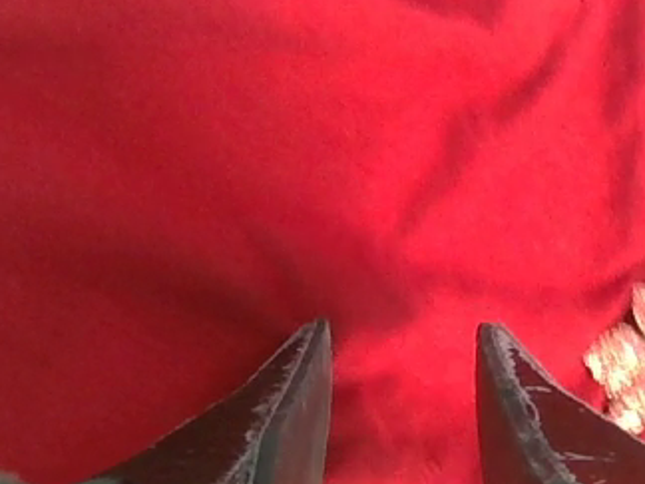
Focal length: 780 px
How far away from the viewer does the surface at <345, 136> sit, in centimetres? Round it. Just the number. 15
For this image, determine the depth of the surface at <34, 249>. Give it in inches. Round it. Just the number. 5
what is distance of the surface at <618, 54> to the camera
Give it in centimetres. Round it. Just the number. 20
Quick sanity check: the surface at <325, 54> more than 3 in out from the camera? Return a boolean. true
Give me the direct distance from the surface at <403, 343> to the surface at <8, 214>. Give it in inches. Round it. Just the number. 3
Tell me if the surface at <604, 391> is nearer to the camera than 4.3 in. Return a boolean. false
